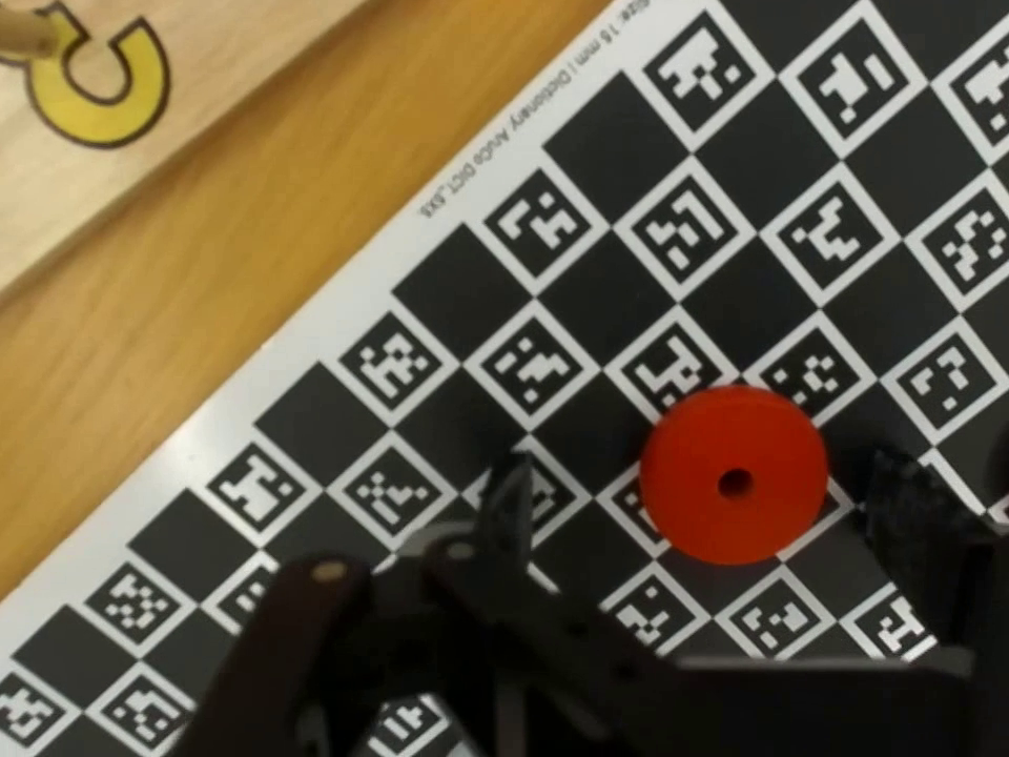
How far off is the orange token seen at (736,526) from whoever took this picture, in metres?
0.155 m
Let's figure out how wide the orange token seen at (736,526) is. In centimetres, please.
3.7 cm
